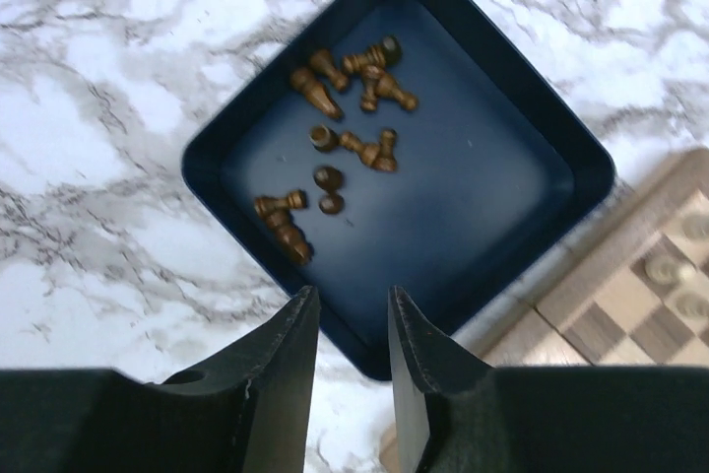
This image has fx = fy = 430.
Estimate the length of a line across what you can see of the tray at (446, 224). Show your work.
Actual span ≈ 18.8 cm
Edge pixels: (275, 278), (519, 53)
Apparent span = sqrt((519 - 275)^2 + (278 - 53)^2) = 332 px
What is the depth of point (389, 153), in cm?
28.0
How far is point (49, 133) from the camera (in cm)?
30.1
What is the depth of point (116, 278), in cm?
30.6
